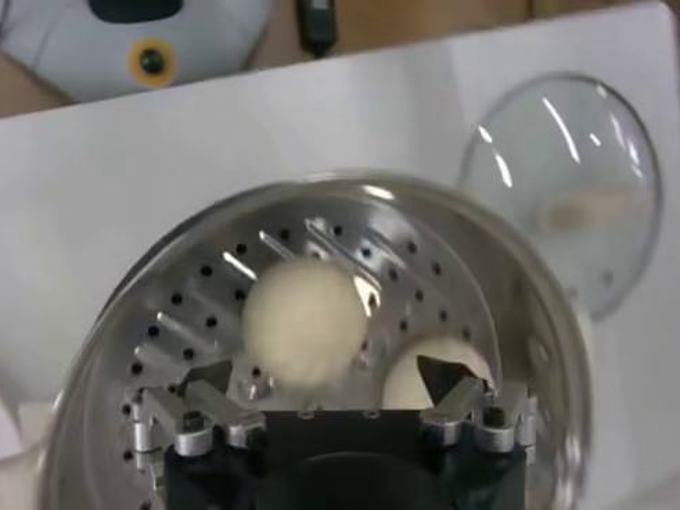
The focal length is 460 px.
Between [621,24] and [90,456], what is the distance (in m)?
0.691

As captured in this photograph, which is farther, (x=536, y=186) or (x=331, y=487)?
(x=536, y=186)

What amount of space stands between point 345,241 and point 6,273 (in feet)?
0.926

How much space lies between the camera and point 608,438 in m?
0.598

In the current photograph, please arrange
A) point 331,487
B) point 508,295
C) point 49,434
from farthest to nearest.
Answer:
point 508,295 → point 49,434 → point 331,487

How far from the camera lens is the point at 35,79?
0.996 meters

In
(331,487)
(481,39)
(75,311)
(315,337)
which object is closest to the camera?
(331,487)

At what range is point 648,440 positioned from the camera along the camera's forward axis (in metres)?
0.625

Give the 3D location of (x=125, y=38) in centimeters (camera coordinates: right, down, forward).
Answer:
(-39.9, -40.2, 82.0)

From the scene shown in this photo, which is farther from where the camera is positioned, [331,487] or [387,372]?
[387,372]

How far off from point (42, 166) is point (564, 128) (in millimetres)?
541

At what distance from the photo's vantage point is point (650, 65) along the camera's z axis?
1.929ft

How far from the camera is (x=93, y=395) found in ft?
0.792

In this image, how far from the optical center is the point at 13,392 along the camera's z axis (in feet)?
1.173

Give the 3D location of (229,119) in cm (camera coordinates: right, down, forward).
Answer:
(-10.1, -12.3, 41.0)

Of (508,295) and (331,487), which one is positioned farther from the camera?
(508,295)

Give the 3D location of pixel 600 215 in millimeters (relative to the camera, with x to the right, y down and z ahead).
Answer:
(284, -43, 519)

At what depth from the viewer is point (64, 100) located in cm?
102.2

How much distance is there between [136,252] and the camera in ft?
1.269

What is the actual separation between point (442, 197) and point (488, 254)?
0.077m

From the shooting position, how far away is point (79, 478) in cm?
23.2

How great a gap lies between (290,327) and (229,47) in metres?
0.832

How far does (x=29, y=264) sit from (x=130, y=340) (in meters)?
0.180
